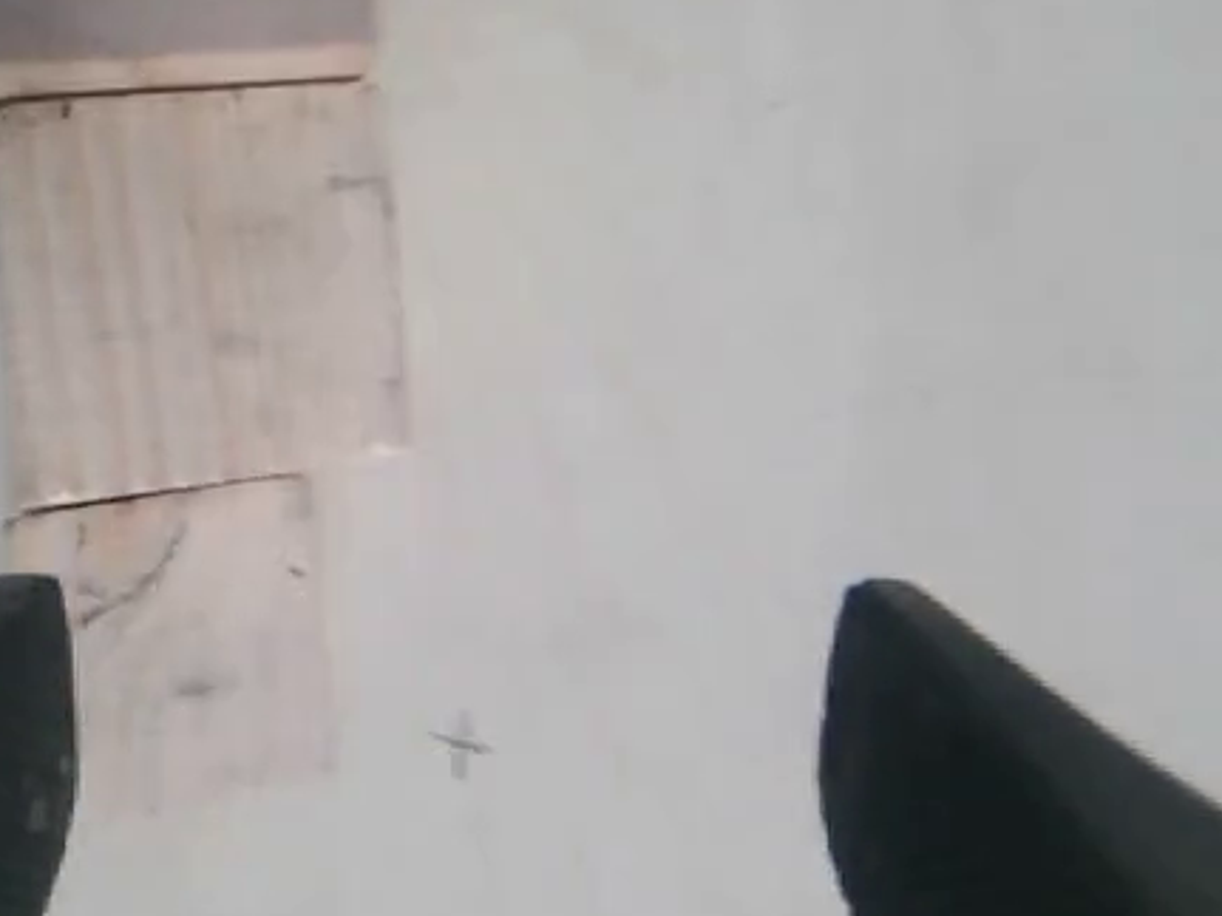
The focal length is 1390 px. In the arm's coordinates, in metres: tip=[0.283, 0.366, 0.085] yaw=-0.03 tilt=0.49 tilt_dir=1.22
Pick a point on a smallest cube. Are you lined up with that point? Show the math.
Smallest cube: at (202, 639)
Spot straight below the gripper: (320, 559)
Offset right in the image ~ -0.019 m
Offset up in the image ~ -0.006 m
Image right, in the arm's axes = (cos(yaw), sin(yaw)) = (cos(-0.03), sin(-0.03)) = (1.000, -0.030)
Image up, in the arm's axes = (-sin(yaw), cos(yaw)) = (0.030, 1.000)
Move = offset right * image right + offset up * image up = -0.019 * (1.000, -0.030) + (-0.006) * (0.030, 1.000) = (-0.019, -0.005) m
Target = tip + move = (0.283, 0.366) + (-0.019, -0.005) = (0.264, 0.361) m
Distance to move = sqrt((-0.019)**2 + (-0.005)**2) = 0.01965 m
Lined up (within 0.02 m)? 0.01965 < 0.02, so yes
